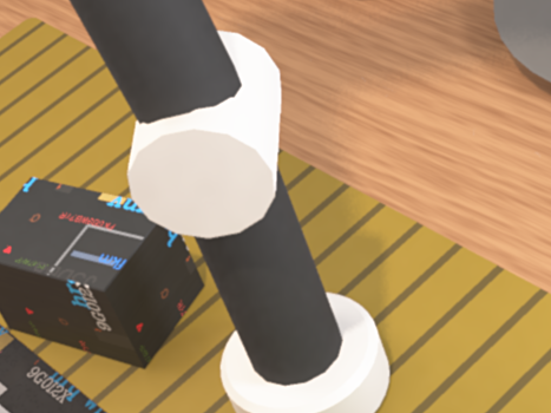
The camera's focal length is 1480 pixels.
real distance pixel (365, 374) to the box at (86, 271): 17.4 centimetres
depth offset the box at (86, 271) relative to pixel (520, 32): -13.1 centimetres
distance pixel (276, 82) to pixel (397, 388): 19.9 centimetres
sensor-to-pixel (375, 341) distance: 79.4 centimetres
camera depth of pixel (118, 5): 61.8 centimetres
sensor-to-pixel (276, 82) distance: 70.8 centimetres
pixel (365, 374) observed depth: 78.0 centimetres
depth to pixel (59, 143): 105.6 centimetres
